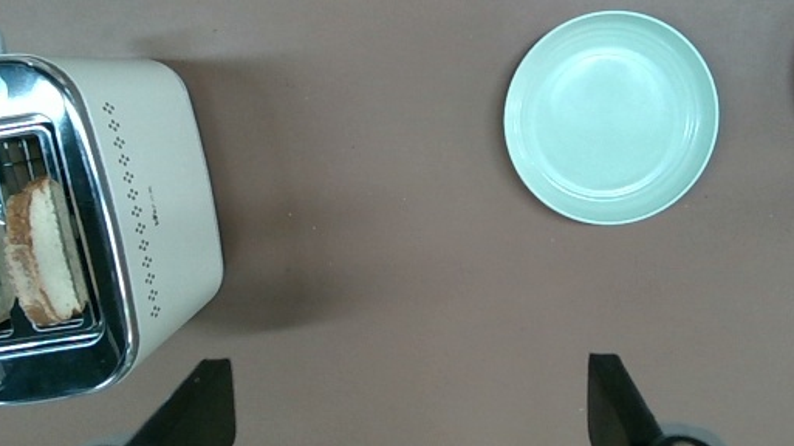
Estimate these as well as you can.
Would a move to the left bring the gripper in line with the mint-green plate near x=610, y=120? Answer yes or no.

No.

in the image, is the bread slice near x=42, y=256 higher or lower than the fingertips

Higher.

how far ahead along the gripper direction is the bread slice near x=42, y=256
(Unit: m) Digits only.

0.237

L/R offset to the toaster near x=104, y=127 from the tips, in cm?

left by 24.1

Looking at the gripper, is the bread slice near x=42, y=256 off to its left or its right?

left

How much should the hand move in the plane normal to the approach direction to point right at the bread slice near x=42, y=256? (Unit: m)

left by 0.269; down by 0.036

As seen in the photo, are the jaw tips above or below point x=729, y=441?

Above.

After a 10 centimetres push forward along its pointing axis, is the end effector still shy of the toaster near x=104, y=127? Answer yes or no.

Yes.

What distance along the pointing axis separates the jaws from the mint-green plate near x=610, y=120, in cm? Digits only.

41.1

